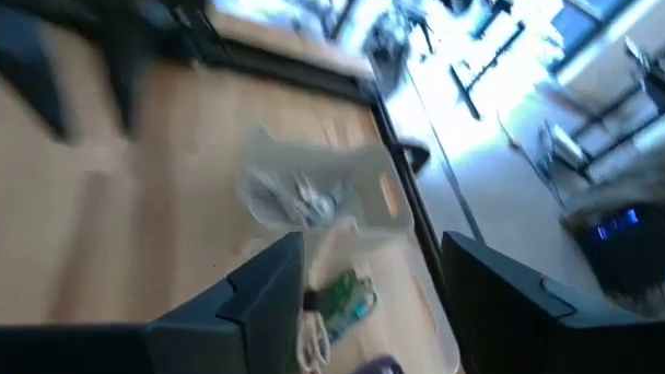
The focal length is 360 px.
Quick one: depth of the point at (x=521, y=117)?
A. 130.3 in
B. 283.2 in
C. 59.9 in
A. 130.3 in
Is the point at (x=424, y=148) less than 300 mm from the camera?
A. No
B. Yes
A. No
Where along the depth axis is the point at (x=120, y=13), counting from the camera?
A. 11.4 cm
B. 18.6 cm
B. 18.6 cm
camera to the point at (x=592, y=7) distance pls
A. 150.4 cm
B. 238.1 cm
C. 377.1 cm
C. 377.1 cm
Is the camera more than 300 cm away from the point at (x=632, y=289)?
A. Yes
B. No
B. No
